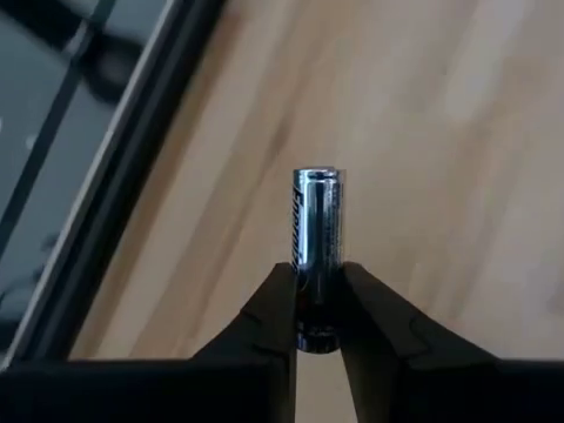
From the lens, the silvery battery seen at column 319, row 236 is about 9.3 centimeters away.
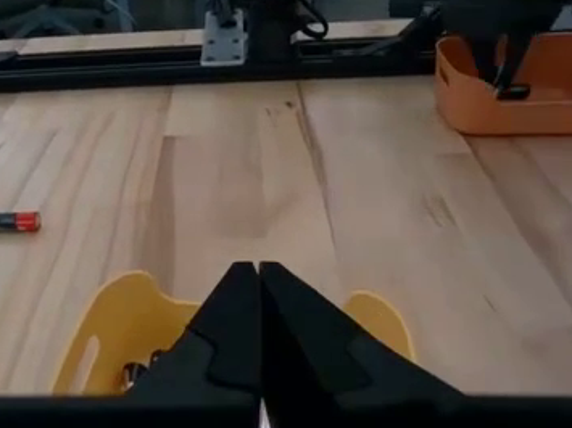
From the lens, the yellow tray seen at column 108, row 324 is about 27.2 centimeters away.
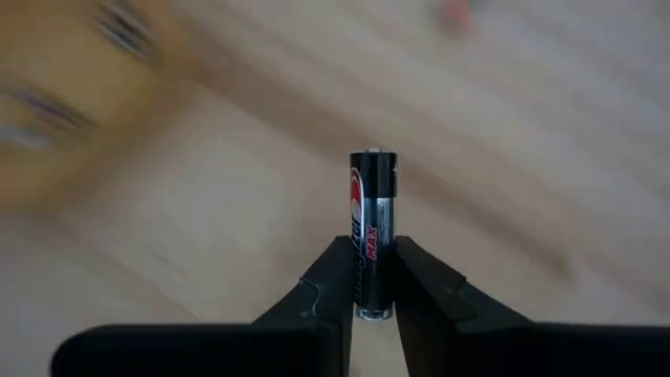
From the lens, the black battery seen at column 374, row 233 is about 9.4 centimeters away.
